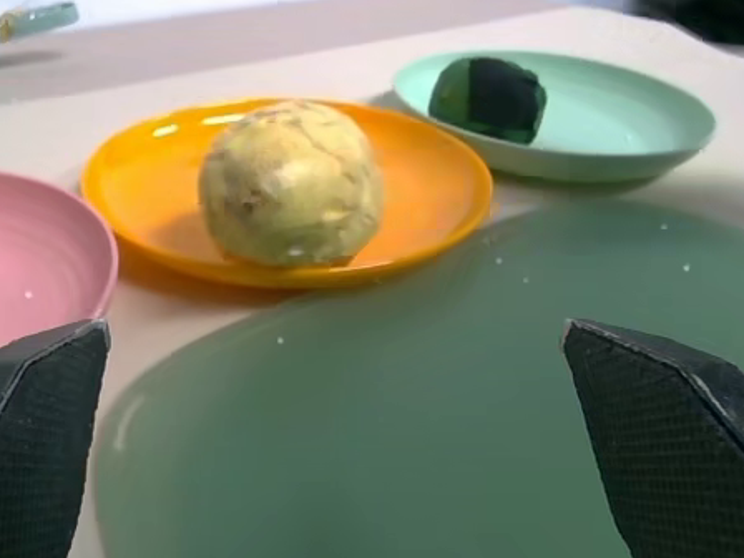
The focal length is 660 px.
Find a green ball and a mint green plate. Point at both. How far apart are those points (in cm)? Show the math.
Green ball: at (494, 98), depth ≈ 35.8 cm
Mint green plate: at (618, 125), depth ≈ 43.6 cm
Offset in the image plane ≈ 11.0 cm
Depth offset = 43.6 - 35.8 = 7.8 cm
Distance = sqrt(offset in the image plane^2 + depth offset^2) = sqrt(11.0^2 + 7.8^2) = 13.5 cm
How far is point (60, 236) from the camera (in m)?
0.285
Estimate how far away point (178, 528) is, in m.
0.174
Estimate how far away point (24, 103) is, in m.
0.470
